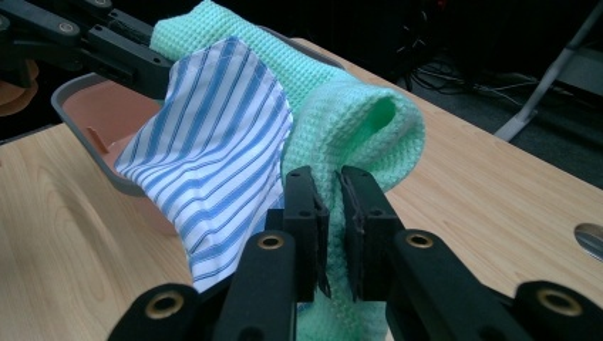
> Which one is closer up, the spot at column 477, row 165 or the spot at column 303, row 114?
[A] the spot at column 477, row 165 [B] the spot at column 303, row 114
B
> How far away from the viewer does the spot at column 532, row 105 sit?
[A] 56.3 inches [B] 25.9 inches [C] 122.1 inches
A
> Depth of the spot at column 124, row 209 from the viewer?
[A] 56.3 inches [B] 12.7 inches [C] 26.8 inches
B
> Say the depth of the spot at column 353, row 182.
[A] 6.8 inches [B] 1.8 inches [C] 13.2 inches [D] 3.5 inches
D
